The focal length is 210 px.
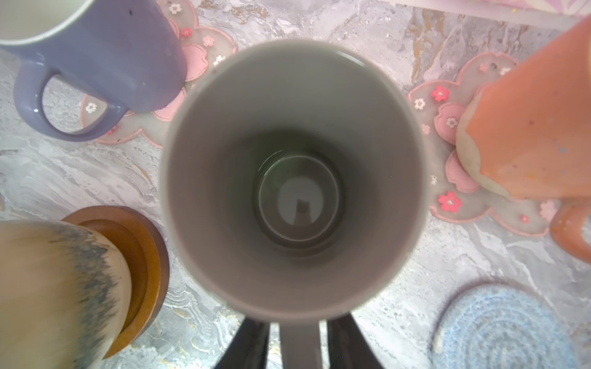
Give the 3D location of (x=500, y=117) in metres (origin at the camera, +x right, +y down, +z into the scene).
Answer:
(0.128, -0.037, 0.129)

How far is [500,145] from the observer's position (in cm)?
13.1

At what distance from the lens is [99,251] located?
0.131m

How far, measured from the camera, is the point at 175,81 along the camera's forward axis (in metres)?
0.181

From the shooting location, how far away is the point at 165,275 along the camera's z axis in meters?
0.169

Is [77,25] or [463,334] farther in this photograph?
[463,334]

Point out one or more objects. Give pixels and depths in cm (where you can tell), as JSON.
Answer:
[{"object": "grey mug", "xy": [288, 128]}, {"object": "lavender mug", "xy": [122, 54], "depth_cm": 13.1}]

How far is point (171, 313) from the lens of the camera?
170 mm

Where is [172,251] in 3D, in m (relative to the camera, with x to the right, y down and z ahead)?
(-0.105, 0.056, 0.177)

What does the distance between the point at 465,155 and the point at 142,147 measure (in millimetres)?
273

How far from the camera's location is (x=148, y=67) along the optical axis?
15.1 centimetres

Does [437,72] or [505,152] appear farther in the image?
[437,72]

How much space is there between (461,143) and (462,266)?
93mm

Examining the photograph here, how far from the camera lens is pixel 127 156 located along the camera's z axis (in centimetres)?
18.9

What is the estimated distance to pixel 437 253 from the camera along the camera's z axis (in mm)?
172

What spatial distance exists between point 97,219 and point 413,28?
32.5 centimetres

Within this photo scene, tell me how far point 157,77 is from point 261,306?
0.179m

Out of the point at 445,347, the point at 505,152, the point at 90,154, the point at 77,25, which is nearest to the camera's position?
the point at 77,25
